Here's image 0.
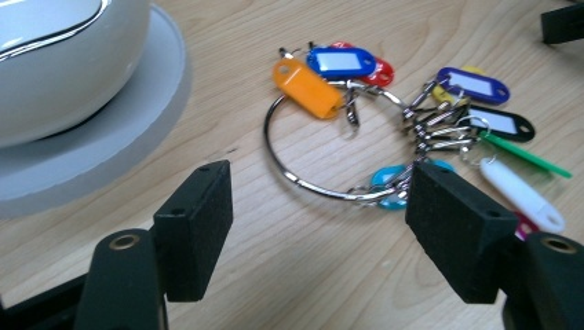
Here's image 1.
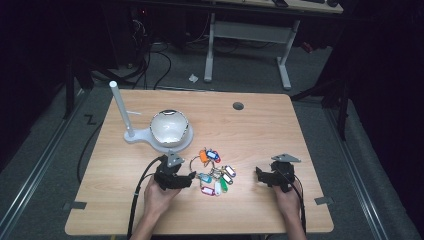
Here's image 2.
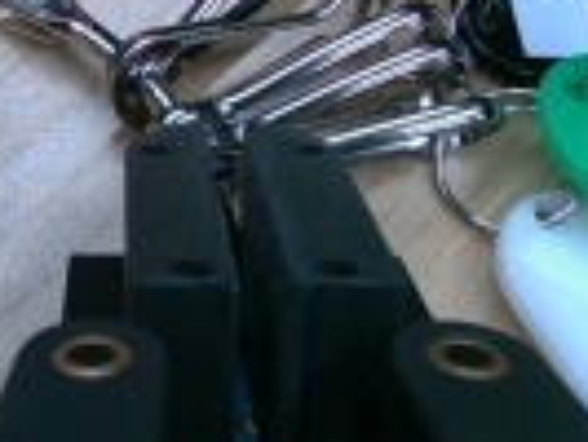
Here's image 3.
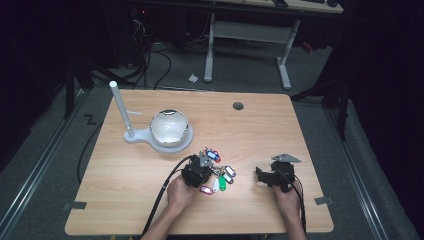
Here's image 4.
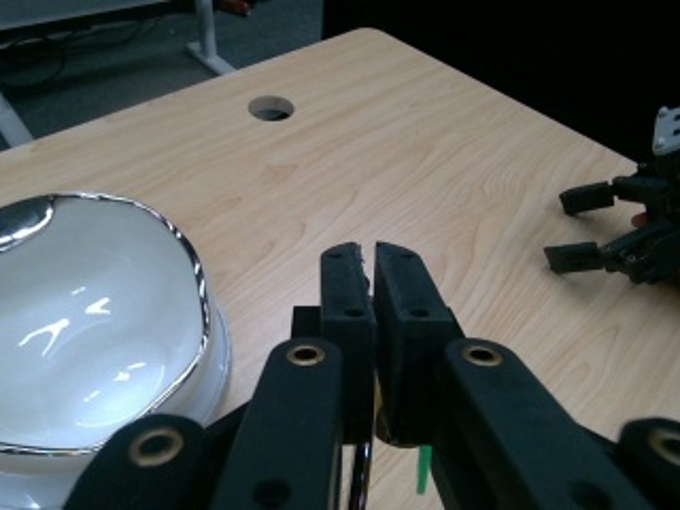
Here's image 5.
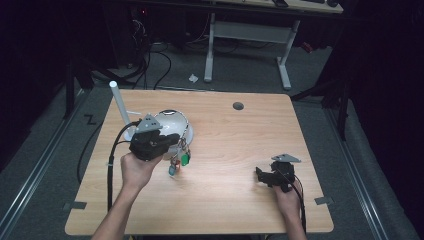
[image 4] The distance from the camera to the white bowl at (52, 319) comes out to 25.9 centimeters.
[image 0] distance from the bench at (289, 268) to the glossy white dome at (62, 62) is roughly 11.7 centimeters
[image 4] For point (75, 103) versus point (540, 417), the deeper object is point (75, 103).
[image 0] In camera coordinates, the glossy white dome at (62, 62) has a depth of 10.2 centimeters.
